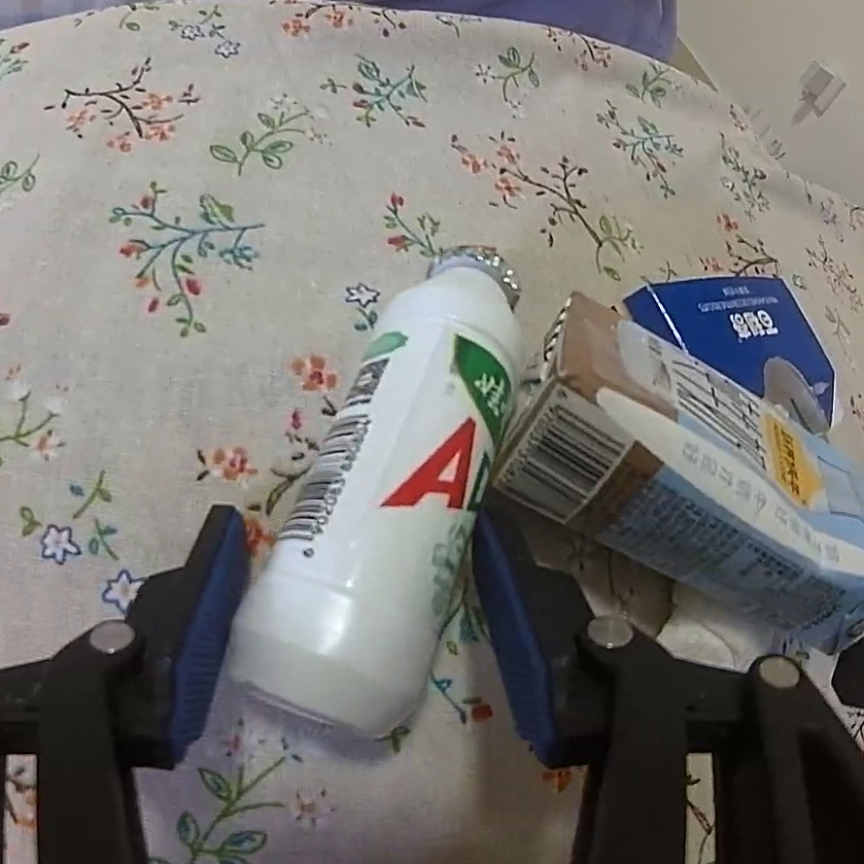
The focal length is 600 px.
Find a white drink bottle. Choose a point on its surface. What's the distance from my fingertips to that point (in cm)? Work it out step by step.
Where the fingertips would meet: pixel (357, 529), depth ≈ 13.1 cm
White drink bottle: pixel (335, 632), depth ≈ 9.0 cm
Forward = object depth - fingertip depth = 9.0 - 13.1 = -4.1 cm
Right of the fingertips ≈ -0.3 cm
Down from the fingertips ≈ 0.7 cm
Total distance = sqrt(forward^2 + right^2 + down^2) = sqrt((-4.1)^2 + (-0.3)^2 + 0.7^2) = 4.2 cm
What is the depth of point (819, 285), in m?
0.252
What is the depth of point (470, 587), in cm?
13.3
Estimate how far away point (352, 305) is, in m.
0.167
